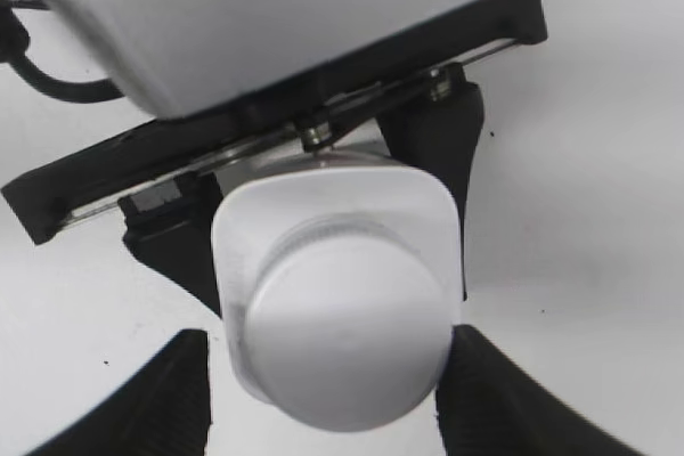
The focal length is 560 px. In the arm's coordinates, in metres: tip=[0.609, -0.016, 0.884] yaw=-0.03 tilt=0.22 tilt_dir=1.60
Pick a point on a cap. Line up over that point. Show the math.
Cap: pixel (344, 343)
Spot straight below the gripper: (325, 369)
Gap right in the image: about 0.004 m
Gap up in the image: about 0.013 m
Image right, in the arm's axes = (cos(yaw), sin(yaw)) = (cos(-0.03), sin(-0.03)) = (1.000, -0.030)
Image up, in the arm's axes = (-sin(yaw), cos(yaw)) = (0.030, 1.000)
Move = gap right * image right + gap up * image up = 0.004 * (1.000, -0.030) + 0.013 * (0.030, 1.000) = (0.004, 0.013) m
Target = tip + move = (0.609, -0.016) + (0.004, 0.013) = (0.613, -0.003) m
Length of the move = sqrt(0.004^2 + 0.013^2) = 0.014 m
Lined up before moving (within 0.02 m)? 0.014 < 0.02, so yes
